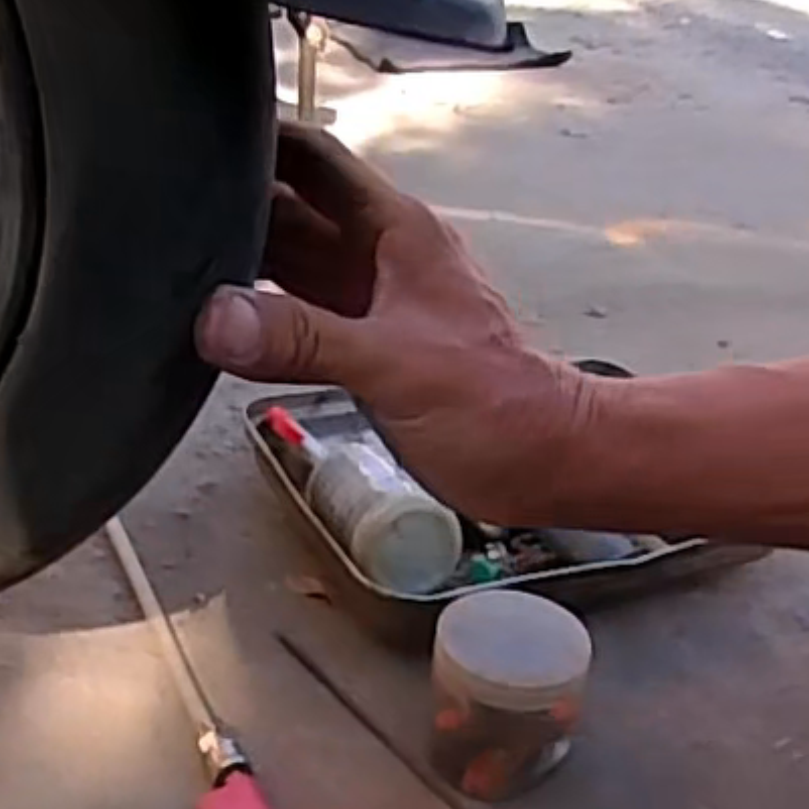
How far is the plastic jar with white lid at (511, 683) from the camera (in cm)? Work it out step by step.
Endpoints: (505, 589), (505, 801)
True span ≈ 11.8 cm
Apparent span = 801 − 589 = 212 px
Focal length ≈ 1160 px
Distance from the camera = focal length × true span / apparent span = 1160 × 11.8 / 212 = 64.6 cm
